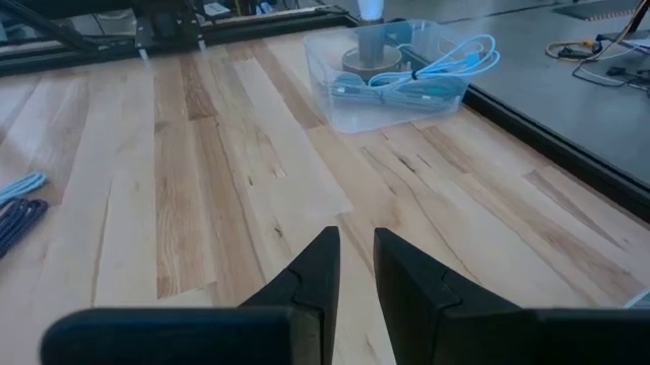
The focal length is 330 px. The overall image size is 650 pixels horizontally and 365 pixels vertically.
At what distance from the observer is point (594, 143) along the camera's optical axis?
163.9cm

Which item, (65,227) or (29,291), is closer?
(29,291)

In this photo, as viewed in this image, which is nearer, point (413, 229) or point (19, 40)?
point (413, 229)

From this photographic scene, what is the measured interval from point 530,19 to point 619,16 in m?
0.729

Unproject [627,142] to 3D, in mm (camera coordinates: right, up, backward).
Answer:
(1516, 212, -1639)

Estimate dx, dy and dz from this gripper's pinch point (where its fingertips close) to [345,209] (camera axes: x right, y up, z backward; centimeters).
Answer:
(0.9, -0.4, -19.2)

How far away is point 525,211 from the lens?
0.294m

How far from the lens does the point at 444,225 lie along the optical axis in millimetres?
285

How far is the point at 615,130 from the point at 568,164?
1905 millimetres

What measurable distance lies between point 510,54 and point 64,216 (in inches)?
115.55

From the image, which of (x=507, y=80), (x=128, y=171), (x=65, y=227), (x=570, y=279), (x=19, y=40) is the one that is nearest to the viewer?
(x=570, y=279)

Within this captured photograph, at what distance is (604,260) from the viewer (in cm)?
25.4

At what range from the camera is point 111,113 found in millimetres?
448

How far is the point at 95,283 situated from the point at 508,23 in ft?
12.058

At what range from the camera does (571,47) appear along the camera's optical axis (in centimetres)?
251.4

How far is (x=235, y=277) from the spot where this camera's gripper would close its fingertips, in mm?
172

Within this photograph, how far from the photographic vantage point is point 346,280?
24.8cm

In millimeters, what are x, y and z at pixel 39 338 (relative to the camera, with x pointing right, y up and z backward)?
(-193, -104, -221)

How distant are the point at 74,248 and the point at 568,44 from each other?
131.29 inches

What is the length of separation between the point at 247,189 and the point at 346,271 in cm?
13.4

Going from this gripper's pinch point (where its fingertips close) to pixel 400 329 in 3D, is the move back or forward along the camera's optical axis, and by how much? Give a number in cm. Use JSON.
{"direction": "back", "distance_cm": 2.9}

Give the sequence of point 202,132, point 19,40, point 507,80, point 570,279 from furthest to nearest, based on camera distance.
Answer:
point 507,80 > point 19,40 > point 202,132 > point 570,279

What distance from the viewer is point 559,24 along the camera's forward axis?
2936 millimetres

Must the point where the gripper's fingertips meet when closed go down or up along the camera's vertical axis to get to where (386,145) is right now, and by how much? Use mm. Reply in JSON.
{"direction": "up", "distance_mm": 63}

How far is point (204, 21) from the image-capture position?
66.6 cm

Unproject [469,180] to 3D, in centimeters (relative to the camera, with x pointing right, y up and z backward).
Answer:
(14.3, 0.4, -32.6)

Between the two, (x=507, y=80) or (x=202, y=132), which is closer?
(x=202, y=132)
